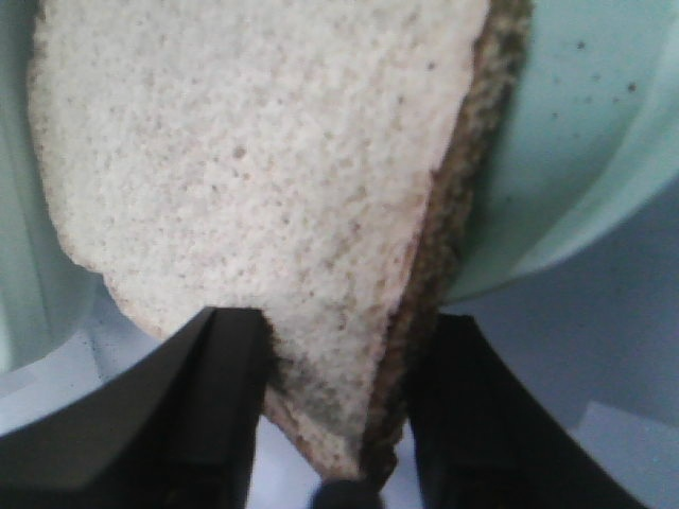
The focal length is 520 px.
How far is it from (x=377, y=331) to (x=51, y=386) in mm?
328

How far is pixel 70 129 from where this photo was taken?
6.03 inches

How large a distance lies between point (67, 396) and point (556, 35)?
1.142 ft

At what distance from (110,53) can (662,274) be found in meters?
0.14

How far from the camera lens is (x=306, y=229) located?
10.5 centimetres

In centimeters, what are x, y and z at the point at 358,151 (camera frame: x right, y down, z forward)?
(0.3, -1.5, 9.5)

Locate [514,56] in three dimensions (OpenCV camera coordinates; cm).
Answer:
(2.9, -2.9, 8.7)

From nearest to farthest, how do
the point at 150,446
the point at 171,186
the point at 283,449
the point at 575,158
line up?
the point at 150,446 → the point at 575,158 → the point at 171,186 → the point at 283,449

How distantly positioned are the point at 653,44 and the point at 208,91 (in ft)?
0.28

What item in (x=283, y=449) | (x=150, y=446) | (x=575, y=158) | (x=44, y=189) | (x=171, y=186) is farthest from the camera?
(x=283, y=449)

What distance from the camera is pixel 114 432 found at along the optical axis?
0.07 m

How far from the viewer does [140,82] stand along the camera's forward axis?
129 millimetres

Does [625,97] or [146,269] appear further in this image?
[146,269]

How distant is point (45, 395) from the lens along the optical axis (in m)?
0.36

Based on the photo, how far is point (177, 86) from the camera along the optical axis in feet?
0.40

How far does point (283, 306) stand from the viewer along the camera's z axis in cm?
11.2

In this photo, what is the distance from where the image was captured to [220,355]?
3.90 inches

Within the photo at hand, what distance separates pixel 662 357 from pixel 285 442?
5.29 inches

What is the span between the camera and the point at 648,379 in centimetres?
10.9

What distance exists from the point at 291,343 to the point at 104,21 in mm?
93

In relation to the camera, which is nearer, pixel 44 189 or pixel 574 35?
pixel 574 35

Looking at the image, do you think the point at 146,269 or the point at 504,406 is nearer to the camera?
the point at 504,406

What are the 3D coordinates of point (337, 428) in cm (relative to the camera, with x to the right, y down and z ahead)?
(-0.1, 4.1, 10.8)
